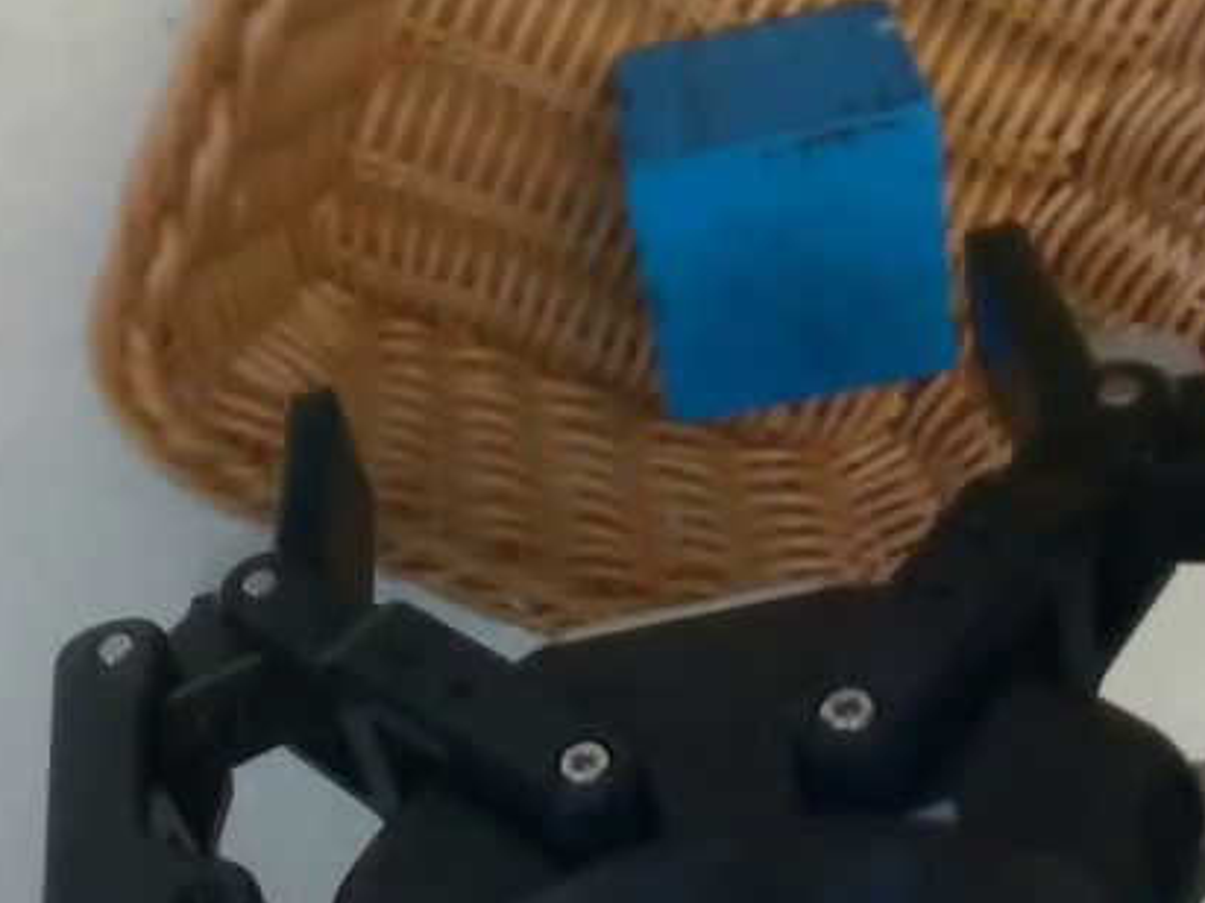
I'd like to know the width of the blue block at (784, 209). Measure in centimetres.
I'd put it at 4.9 cm.
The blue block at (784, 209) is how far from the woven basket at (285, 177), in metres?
I get 0.093 m.
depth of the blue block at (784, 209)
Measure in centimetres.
The blue block at (784, 209) sits about 28.9 cm away.
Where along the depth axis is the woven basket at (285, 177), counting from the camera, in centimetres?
32.7 cm from the camera.
